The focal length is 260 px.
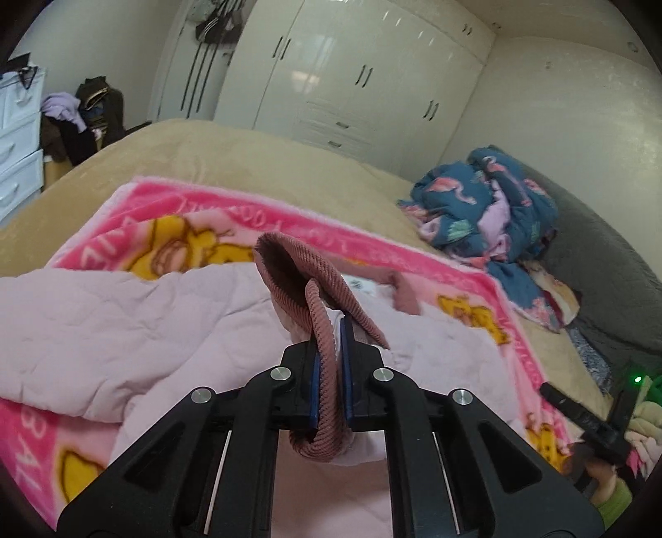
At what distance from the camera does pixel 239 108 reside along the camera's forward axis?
1911 mm

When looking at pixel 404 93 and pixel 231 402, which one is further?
pixel 404 93

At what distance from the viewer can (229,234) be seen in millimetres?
434

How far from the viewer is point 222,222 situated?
1.431 ft

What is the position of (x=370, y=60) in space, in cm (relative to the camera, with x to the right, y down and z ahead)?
(37.5, -189.6, 180.0)

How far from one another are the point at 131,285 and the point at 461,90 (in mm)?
3130

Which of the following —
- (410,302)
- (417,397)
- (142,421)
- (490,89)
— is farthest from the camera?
(490,89)

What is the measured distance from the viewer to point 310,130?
2195 mm

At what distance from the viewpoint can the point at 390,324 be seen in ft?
1.095

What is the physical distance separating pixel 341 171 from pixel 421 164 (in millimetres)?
1847

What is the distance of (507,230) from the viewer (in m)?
0.886

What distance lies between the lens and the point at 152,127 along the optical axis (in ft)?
2.665

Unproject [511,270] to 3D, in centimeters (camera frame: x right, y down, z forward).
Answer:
(70.7, 2.9, 81.6)

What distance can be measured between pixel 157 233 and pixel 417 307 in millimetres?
451

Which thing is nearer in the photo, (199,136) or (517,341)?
(517,341)

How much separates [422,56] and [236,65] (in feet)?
5.843

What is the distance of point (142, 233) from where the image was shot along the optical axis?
0.311 meters

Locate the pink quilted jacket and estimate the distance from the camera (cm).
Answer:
[124, 327], 19.2 cm
